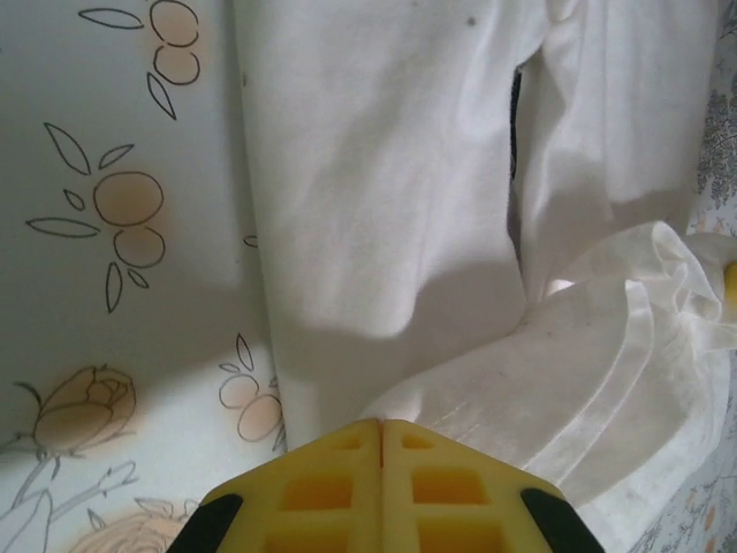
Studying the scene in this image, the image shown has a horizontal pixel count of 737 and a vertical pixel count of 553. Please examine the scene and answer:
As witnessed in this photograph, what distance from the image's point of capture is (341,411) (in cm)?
11.6

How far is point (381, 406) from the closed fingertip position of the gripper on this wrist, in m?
0.017

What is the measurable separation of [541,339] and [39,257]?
0.125 metres

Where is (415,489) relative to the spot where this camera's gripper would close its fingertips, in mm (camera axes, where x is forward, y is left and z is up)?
(-23, -5, 1)

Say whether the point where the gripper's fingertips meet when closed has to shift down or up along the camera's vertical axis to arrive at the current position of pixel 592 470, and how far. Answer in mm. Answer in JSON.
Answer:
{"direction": "down", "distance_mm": 24}

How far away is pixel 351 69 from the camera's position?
105 mm

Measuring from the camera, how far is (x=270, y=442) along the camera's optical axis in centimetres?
11.8

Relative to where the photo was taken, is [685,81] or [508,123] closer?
[508,123]

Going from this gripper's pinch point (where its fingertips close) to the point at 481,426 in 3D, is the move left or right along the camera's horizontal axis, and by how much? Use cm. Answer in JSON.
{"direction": "right", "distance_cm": 2.6}

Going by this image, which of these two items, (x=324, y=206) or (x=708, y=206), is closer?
(x=324, y=206)

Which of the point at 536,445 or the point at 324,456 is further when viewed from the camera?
the point at 536,445

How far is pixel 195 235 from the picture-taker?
0.325 ft

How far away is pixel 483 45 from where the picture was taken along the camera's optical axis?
0.118m

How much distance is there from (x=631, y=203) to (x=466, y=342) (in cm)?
11.5

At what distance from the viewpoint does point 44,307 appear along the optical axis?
0.085 m

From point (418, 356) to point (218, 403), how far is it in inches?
2.16

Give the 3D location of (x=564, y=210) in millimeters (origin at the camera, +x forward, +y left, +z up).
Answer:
(158, -68, 24)

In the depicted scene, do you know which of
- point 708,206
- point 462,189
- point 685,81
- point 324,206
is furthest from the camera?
point 708,206

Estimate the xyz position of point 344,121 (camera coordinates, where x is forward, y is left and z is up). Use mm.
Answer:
(106, 7, 37)

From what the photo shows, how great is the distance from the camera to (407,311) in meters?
0.120

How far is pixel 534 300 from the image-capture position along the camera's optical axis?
0.155 metres

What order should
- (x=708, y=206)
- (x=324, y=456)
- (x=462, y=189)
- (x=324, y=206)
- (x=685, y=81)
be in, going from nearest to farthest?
(x=324, y=456), (x=324, y=206), (x=462, y=189), (x=685, y=81), (x=708, y=206)

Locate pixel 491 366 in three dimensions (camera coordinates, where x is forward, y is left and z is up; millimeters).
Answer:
(124, -33, -25)

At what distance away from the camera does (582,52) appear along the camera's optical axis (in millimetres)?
143

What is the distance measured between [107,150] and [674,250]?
159 mm

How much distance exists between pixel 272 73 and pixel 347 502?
3.44 inches

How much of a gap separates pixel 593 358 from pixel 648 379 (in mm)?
35
